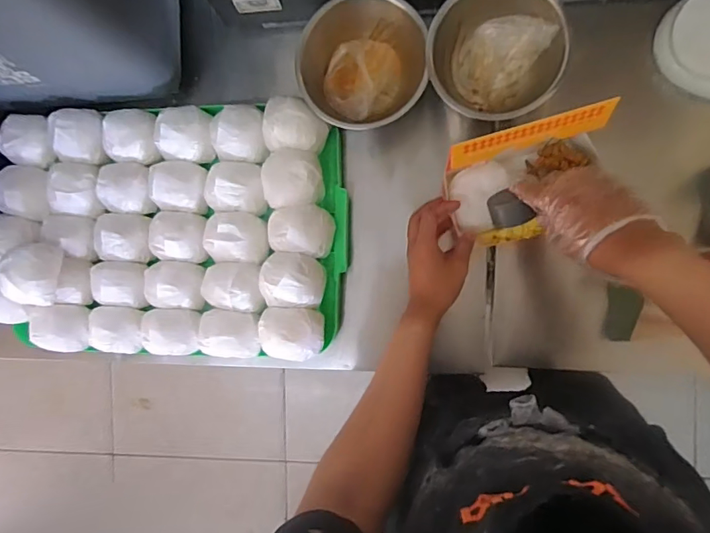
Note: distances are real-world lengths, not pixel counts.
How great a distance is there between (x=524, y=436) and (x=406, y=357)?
0.151m

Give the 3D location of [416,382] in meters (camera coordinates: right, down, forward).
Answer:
(0.070, 0.132, 0.529)

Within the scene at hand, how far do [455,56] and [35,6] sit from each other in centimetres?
51.1

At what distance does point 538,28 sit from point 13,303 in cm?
81.8

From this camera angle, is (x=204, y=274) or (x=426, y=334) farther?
(x=204, y=274)

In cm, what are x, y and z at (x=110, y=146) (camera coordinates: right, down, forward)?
(-36.2, -17.4, 72.0)

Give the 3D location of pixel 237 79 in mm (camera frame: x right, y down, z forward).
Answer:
(-188, -297, 788)

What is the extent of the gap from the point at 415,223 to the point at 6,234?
61.1cm

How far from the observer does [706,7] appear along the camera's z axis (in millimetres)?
625

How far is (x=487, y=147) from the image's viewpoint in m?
0.543

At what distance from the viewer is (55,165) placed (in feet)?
2.374

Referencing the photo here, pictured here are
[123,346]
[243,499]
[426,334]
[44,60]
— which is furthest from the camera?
[243,499]

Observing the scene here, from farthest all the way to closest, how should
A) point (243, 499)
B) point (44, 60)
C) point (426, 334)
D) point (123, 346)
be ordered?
point (243, 499)
point (123, 346)
point (44, 60)
point (426, 334)

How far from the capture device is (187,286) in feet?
2.227

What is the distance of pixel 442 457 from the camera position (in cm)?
56.1

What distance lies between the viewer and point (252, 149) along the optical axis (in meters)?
0.693

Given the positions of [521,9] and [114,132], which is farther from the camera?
[114,132]

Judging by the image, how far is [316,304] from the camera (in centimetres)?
65.3

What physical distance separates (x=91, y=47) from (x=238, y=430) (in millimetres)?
1253

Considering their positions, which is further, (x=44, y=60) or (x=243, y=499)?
(x=243, y=499)

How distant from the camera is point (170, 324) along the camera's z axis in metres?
0.675

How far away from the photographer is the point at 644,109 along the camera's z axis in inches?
33.38

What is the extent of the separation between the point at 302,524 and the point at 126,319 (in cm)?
44.2
